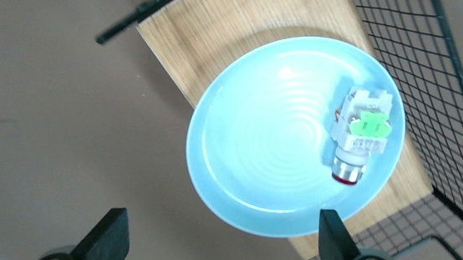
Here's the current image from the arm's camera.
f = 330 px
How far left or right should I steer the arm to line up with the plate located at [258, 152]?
Should be 0.9 in right.

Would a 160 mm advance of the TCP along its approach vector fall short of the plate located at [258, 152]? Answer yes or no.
no

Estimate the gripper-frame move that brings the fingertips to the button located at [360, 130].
Move 4.0 in right, 1.3 in up and 3.8 in forward.

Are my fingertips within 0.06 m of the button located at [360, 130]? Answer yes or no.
no

